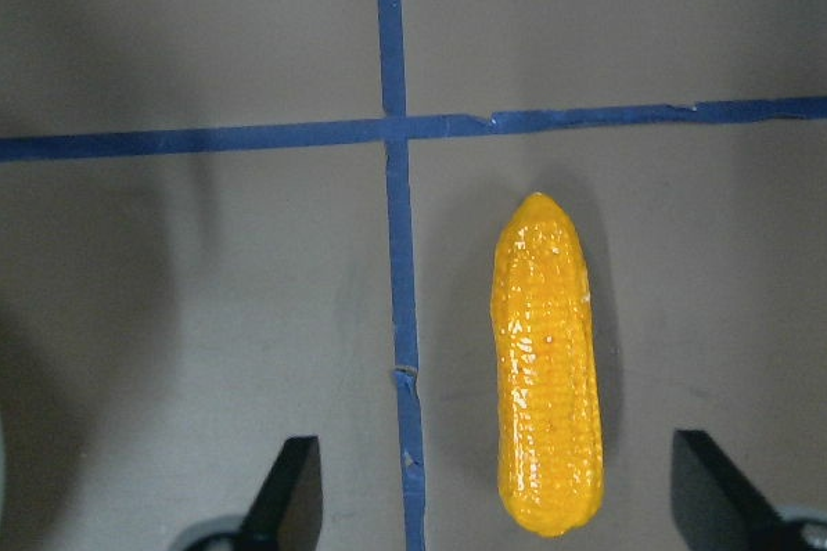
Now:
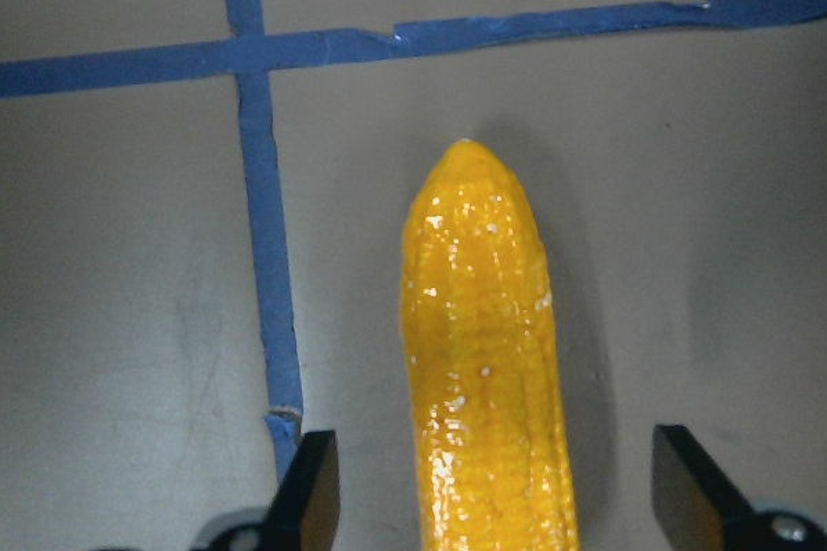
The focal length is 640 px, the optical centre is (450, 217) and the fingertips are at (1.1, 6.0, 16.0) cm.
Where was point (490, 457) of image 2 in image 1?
[549, 393]
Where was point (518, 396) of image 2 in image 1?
[568, 356]
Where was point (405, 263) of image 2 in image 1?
[498, 270]
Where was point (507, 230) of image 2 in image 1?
[565, 252]
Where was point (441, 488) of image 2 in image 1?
[518, 410]
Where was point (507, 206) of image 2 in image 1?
[565, 237]
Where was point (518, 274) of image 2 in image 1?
[571, 280]
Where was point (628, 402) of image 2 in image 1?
[636, 368]
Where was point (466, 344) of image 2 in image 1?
[537, 321]
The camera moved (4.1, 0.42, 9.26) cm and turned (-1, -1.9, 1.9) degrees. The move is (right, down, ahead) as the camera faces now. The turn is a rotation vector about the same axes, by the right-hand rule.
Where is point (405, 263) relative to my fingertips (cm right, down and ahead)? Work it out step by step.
Same point in image 1: (498, 270)
Lens distortion: small
Corrected for the turn = (498, 270) rotated by (1, 1.9, -1.9) degrees = (521, 257)
Shift in x = 521 - 405 = 116 px
Pixels from centre = 521 - 450 = 71 px
Depth = (focal length * move right - pixels from centre * move ahead) / shift = (640 * 4.1 - 71 * 9.26) / 116 = (2624 - 657.46) / 116 = 1966.54 / 116 = 17.0 cm
Right of the camera = (x - centre x) * depth / focal length = (405 - 450) * 17.0 / 640 = -1.2 cm
Down from the camera = (y - centre y) * depth / focal length = (263 - 217) * 17.0 / 640 = 1.2 cm
From the fingertips = (right, down, depth) - fingertips = (-1.2, 1.2, 17.0) - (1.1, 6.0, 16.0) = (-2.3, -4.8, 1.0) cm
Between the fingers? no
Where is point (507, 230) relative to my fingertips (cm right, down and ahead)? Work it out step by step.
Same point in image 1: (565, 252)
Lens distortion: small
Corrected for the turn = (565, 252) rotated by (1, 1.9, -1.9) degrees = (588, 237)
Shift in x = 588 - 507 = 81 px
Pixels from centre = 588 - 450 = 138 px
Depth = (focal length * move right - pixels from centre * move ahead) / shift = (640 * 4.1 - 138 * 9.26) / 81 = (2624 - 1277.88) / 81 = 1346.12 / 81 = 16.6 cm
Right of the camera = (x - centre x) * depth / focal length = (507 - 450) * 16.6 / 640 = 1.5 cm
Down from the camera = (y - centre y) * depth / focal length = (230 - 217) * 16.6 / 640 = 0.3 cm
From the fingertips = (right, down, depth) - fingertips = (1.5, 0.3, 16.6) - (1.1, 6.0, 16.0) = (0.4, -5.7, 0.6) cm
Between the fingers? no
